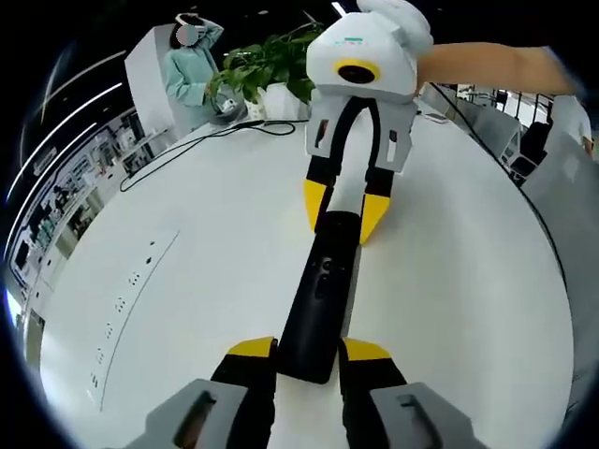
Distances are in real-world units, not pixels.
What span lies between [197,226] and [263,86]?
1.166ft

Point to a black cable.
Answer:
(214, 136)

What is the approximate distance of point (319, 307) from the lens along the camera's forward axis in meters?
0.12

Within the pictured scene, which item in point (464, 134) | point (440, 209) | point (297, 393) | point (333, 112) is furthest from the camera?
point (464, 134)

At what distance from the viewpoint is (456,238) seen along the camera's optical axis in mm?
171

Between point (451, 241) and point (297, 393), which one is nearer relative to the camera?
point (297, 393)

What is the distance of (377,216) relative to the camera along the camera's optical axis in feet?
0.53

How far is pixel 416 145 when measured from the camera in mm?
328

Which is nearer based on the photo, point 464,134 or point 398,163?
point 398,163

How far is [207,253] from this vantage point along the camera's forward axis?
19.4cm

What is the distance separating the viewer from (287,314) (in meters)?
0.14

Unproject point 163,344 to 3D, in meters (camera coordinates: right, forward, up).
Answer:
(-0.137, 0.126, -0.099)

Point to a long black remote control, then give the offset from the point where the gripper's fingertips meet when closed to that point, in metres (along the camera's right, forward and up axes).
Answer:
(318, 290), offset (0.008, 0.003, 0.016)

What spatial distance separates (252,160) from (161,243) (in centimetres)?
21.4

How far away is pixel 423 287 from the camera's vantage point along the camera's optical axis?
0.14 m

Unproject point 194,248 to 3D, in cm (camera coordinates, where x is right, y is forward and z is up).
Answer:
(-13.5, 20.2, -1.1)

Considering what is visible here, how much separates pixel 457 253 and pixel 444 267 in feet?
0.09

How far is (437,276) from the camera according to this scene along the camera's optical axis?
148mm

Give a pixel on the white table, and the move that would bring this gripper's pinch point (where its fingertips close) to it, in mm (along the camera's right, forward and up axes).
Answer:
[186,244], offset (-148, 83, 43)

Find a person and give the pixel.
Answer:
[193, 71]

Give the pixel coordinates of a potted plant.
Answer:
[270, 65]

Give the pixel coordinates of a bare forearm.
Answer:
(487, 65)

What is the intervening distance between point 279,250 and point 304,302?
0.08 m
